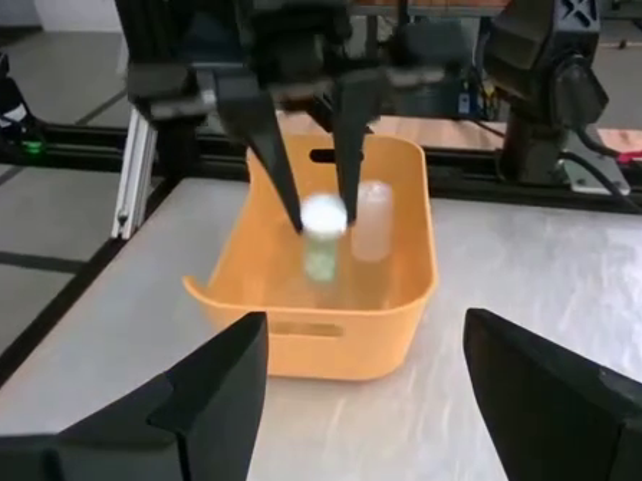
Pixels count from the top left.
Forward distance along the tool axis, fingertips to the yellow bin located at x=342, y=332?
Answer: 0.13 m
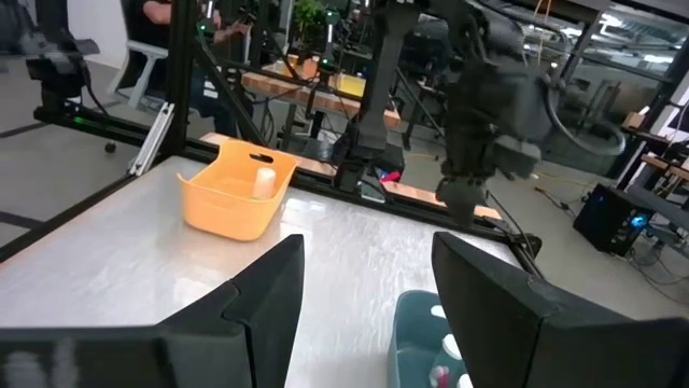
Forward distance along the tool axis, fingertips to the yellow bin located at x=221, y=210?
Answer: 0.34 m
